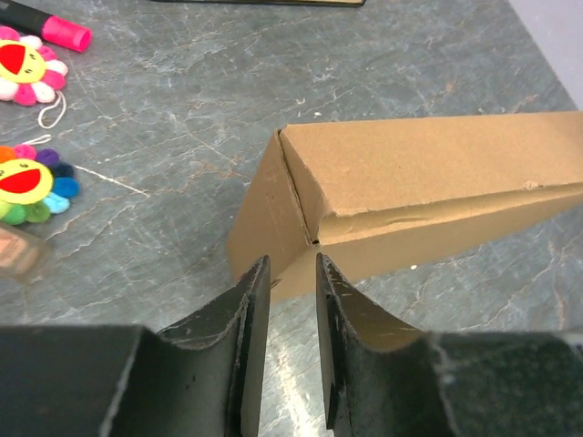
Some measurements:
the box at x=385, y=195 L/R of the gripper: right
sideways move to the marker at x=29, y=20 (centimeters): left 24.5
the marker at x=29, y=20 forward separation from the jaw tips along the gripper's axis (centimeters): 27.0
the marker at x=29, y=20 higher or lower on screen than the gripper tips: higher
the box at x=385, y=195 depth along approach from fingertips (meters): 0.023
